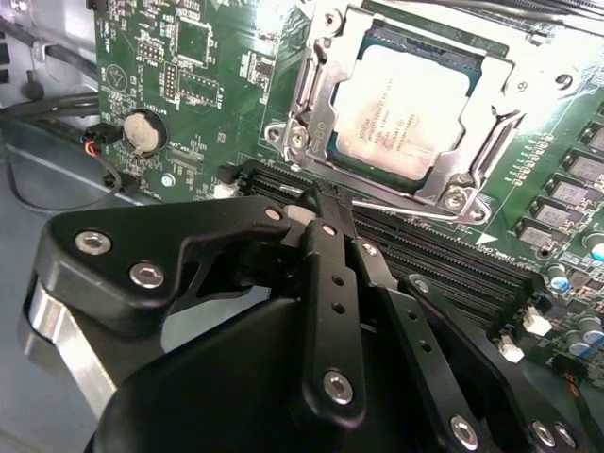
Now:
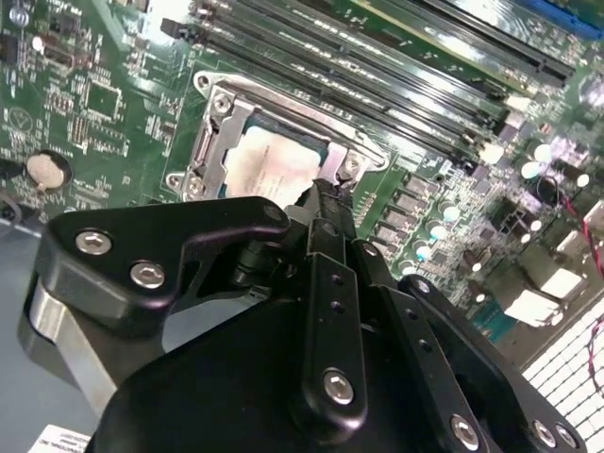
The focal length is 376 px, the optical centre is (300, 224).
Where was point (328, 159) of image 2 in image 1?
[481, 85]
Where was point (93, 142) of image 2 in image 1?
[186, 94]
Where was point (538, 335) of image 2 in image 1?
out of view
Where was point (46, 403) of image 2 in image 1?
hidden
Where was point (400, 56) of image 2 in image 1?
out of view
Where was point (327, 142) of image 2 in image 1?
[481, 58]
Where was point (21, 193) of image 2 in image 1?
[122, 161]
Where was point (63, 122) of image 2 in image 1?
[155, 74]
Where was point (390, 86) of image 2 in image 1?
out of view
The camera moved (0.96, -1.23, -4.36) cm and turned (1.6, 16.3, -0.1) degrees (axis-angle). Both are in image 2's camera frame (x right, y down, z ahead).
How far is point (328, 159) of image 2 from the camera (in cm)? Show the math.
Same point in image 1: (481, 85)
Lens distortion: small
With the camera's turn undone = (481, 85) rotated by (-1.6, -16.3, 0.1) degrees = (361, 108)
Disparity in y = 108 − 159 = -51 px
Pixels from centre = 108 − 224 = -116 px
Depth = (focal length × move down − pixels from centre × move ahead) ÷ disparity = (376 × (-1.23) − (-116) × (-4.36)) ÷ (-51) = (-462.48 − 505.76) ÷ (-51) = -968.24 ÷ (-51) = 19.0 cm
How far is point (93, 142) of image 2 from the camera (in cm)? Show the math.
Same point in image 1: (186, 94)
Lens distortion: small
With the camera's turn undone = (186, 94) rotated by (-1.6, -16.3, 0.1) degrees = (57, 88)
Disparity in y = 88 − 142 = -54 px
Pixels from centre = 88 − 224 = -136 px
Depth = (focal length × move down − pixels from centre × move ahead) ÷ disparity = (376 × (-1.23) − (-136) × (-4.36)) ÷ (-54) = (-462.48 − 592.96) ÷ (-54) = -1055.44 ÷ (-54) = 19.5 cm
